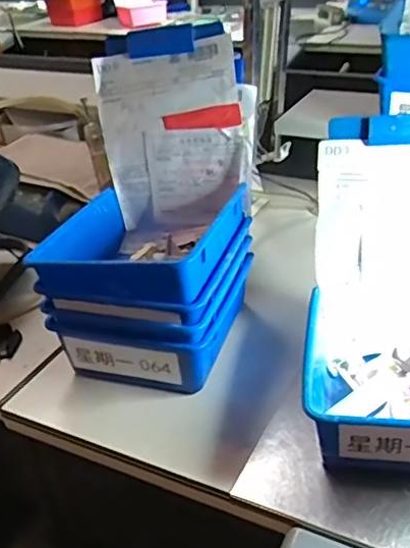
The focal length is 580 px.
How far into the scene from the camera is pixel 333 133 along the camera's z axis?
1.697ft

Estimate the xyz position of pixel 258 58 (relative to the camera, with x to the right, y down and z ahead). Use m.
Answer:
(0.064, -0.252, 0.695)

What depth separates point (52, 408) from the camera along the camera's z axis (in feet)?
1.677

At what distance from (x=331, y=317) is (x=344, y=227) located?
84 millimetres

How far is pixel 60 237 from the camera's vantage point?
1.741 feet

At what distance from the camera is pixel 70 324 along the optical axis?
517 millimetres

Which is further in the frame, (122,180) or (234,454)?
(122,180)

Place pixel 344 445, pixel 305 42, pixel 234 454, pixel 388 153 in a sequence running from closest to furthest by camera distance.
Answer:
1. pixel 344 445
2. pixel 234 454
3. pixel 388 153
4. pixel 305 42

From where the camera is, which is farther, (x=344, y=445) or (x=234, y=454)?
(x=234, y=454)

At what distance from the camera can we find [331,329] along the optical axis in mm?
534

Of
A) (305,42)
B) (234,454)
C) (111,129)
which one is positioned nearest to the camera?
(234,454)

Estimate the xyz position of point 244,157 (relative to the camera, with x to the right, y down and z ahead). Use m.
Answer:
(0.039, -0.112, 0.564)

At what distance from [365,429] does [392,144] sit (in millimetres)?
249

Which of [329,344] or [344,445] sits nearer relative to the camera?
[344,445]

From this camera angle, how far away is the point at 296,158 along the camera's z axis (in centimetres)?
77.2

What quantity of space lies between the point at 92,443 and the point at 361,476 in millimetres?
224

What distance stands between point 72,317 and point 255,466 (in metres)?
0.204

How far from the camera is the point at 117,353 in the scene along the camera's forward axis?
0.519 meters

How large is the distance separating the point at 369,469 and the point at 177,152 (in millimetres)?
348

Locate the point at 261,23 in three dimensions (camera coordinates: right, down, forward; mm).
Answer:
(65, -279, 664)

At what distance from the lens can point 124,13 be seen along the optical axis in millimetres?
2054

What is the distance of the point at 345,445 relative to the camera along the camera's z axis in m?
0.416

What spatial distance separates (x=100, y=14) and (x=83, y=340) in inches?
75.98
